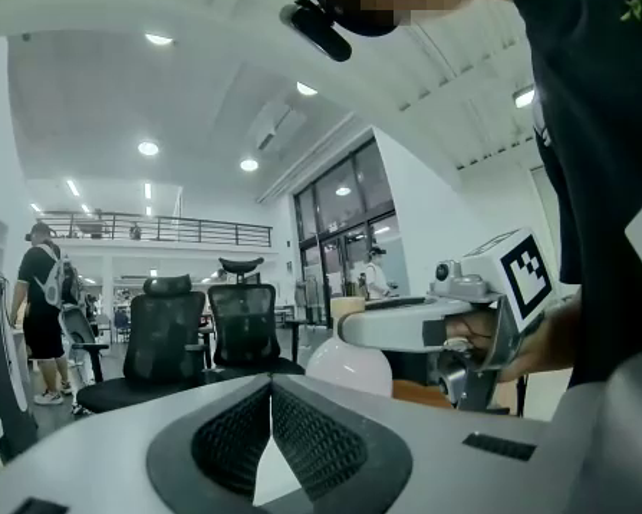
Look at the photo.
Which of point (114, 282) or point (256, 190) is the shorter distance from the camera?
Pretty sure it's point (114, 282).
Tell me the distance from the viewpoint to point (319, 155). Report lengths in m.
That's 5.65 m.
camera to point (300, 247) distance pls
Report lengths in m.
Close to 6.84 m.
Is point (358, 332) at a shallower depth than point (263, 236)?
yes
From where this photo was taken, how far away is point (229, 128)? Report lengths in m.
It's 4.81 m away.
